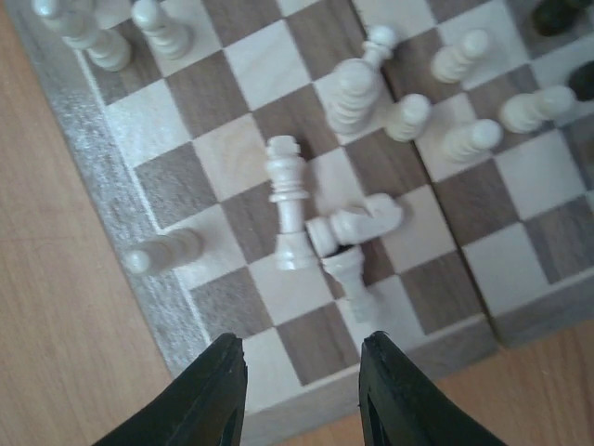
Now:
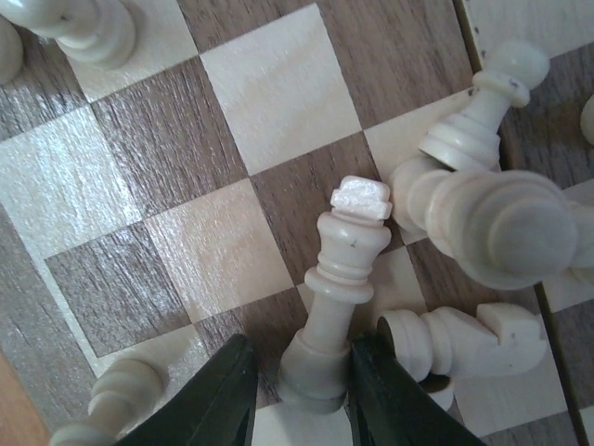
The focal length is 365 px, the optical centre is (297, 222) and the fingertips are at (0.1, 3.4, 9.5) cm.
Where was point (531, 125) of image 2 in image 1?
[404, 73]
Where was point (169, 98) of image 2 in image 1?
[207, 72]
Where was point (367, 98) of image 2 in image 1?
[312, 65]
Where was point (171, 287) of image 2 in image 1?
[205, 181]
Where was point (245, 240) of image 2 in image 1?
[249, 148]
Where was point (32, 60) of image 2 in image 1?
[135, 56]
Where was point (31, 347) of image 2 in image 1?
[122, 222]
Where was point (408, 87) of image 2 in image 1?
[334, 57]
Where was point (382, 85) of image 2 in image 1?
[321, 57]
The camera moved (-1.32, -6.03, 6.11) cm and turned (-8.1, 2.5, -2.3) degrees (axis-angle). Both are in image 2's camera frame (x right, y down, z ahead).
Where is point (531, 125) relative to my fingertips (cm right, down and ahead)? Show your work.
Match in image 1: (404, 73)
Lens distortion: small
Without the rotation = (404, 73) rotated by (8.1, -2.5, 2.3) degrees = (401, 16)
Shift in x = 401 − 531 = -130 px
Pixels from centre = 401 − 297 = 104 px
Depth = (focal length × move right − pixels from centre × move ahead) ÷ shift = (365 × (-1.32) − 104 × 6.11) ÷ (-130) = (-481.8 − 635.44) ÷ (-130) = -1117.24 ÷ (-130) = 8.6 cm
Right of the camera = (x − centre x) × depth ÷ focal length = (531 − 297) × 8.6 ÷ 365 = 5.5 cm
Down from the camera = (y − centre y) × depth ÷ focal length = (125 − 222) × 8.6 ÷ 365 = -2.3 cm
Offset = (right, down, depth) − fingertips = (5.5, -2.3, 8.6) − (0.1, 3.4, 9.5) = (5.4, -5.7, -0.9) cm
Is that point where the fingertips would close? no
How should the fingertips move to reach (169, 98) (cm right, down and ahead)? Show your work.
Match in image 1: (207, 72)
Lens distortion: small
Without the rotation = (207, 72) rotated by (8.1, -2.5, 2.3) degrees = (190, 1)
Shift in y = 1 − 98 = -97 px
Pixels from centre = 1 − 222 = -221 px
Depth = (focal length × move down − pixels from centre × move ahead) ÷ shift = (365 × (-6.03) − (-221) × 6.11) ÷ (-97) = (-2200.95 − (-1350.31)) ÷ (-97) = -850.64 ÷ (-97) = 8.8 cm
Right of the camera = (x − centre x) × depth ÷ focal length = (169 − 297) × 8.8 ÷ 365 = -3.1 cm
Down from the camera = (y − centre y) × depth ÷ focal length = (98 − 222) × 8.8 ÷ 365 = -3.0 cm
Offset = (right, down, depth) − fingertips = (-3.1, -3.0, 8.8) − (0.1, 3.4, 9.5) = (-3.2, -6.4, -0.7) cm
Is that point where the fingertips would close? no
